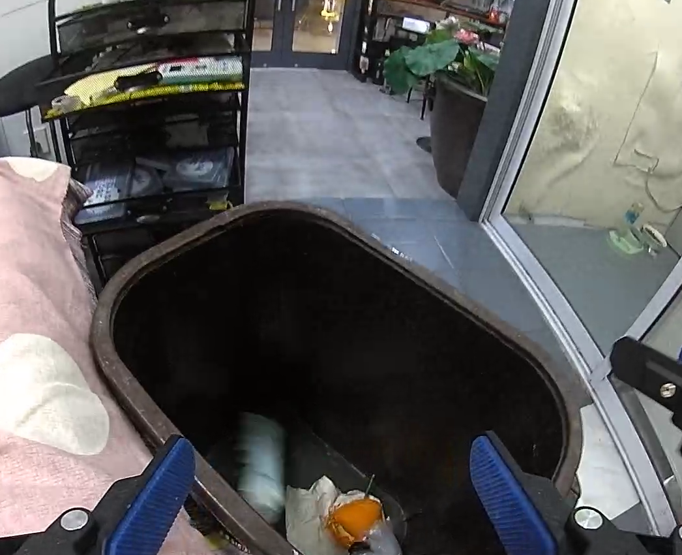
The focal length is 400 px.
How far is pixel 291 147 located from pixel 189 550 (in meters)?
2.293

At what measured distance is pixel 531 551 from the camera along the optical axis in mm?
63

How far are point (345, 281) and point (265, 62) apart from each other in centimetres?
418.7

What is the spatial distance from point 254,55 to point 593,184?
3480mm

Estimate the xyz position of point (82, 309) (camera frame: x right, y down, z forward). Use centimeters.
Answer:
(-16.3, 1.5, 21.5)

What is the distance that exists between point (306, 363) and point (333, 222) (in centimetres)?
17.8

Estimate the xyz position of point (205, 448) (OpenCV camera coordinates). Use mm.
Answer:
(-166, 205, 436)

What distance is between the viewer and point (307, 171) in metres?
2.023

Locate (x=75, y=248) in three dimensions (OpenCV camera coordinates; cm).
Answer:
(-22.8, -3.3, 29.3)

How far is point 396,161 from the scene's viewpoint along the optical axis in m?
2.266

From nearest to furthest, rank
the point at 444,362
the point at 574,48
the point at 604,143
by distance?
1. the point at 444,362
2. the point at 574,48
3. the point at 604,143

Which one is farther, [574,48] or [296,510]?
[574,48]

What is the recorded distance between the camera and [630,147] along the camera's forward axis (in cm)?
143.8

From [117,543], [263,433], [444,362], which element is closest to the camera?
[117,543]

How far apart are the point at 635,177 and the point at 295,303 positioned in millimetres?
2005

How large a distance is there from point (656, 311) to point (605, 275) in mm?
668

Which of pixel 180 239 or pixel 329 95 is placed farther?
pixel 329 95

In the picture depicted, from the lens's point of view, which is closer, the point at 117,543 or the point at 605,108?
the point at 117,543

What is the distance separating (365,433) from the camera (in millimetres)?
424

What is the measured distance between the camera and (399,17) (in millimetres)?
3310

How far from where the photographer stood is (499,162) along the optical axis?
143.0 cm

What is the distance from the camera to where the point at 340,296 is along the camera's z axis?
13.65 inches

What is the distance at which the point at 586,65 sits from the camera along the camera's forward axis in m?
1.130
